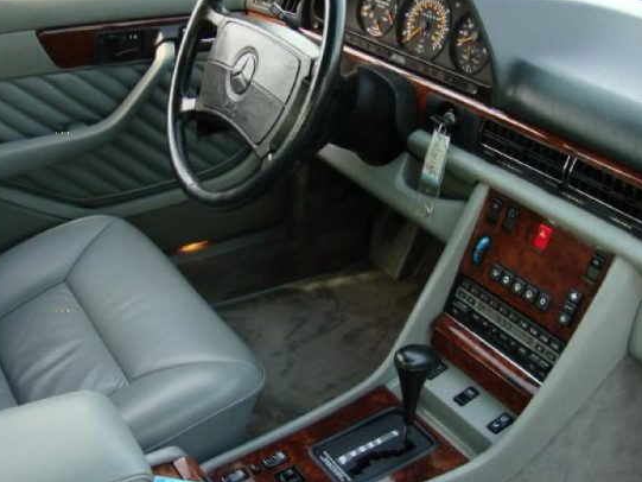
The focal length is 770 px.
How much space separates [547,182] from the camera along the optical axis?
4.71ft

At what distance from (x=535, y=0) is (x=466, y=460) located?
35.5 inches

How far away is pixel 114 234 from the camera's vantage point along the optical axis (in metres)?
1.73

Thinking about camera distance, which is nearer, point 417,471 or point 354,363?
point 417,471

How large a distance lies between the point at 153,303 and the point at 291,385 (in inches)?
27.0

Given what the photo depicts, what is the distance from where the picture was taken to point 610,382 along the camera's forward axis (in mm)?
1369

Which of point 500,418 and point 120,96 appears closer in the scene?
point 500,418

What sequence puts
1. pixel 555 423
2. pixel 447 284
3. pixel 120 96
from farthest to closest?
pixel 120 96 → pixel 447 284 → pixel 555 423

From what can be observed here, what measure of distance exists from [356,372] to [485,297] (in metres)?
0.68

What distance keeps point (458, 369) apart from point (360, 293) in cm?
84

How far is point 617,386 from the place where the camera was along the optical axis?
138 centimetres

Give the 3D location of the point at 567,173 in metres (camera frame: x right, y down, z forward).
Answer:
(0.44, -0.12, 1.39)

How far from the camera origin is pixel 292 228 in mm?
2433

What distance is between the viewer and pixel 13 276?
1.64m

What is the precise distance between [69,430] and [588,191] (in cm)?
95

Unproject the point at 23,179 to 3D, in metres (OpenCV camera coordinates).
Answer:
(-0.77, -0.16, 1.96)

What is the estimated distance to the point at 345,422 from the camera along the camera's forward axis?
1553 millimetres

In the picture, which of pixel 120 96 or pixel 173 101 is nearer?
pixel 173 101

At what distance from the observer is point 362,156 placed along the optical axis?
182cm

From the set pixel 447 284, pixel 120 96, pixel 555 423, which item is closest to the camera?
pixel 555 423

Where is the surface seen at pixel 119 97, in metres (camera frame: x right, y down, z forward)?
(-0.55, -0.39, 2.09)

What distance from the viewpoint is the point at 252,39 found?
1548 mm

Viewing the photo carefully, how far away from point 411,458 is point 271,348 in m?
0.82
